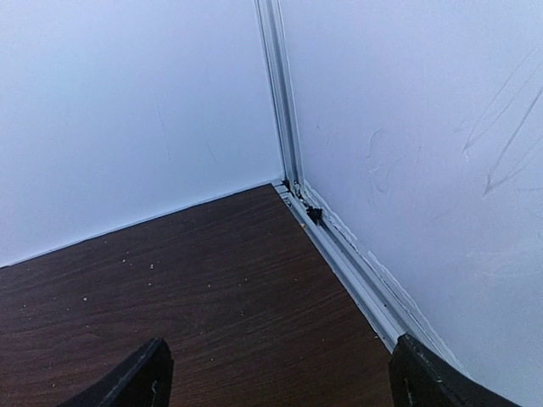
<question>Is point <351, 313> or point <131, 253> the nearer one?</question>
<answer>Point <351, 313>.</answer>
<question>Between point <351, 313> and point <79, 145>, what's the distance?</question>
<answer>48.2 centimetres.</answer>
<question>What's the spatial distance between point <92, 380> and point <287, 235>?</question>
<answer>30.5 centimetres.</answer>
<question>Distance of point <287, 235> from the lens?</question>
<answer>38.8 centimetres.</answer>
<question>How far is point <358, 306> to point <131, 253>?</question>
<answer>33.4 centimetres.</answer>
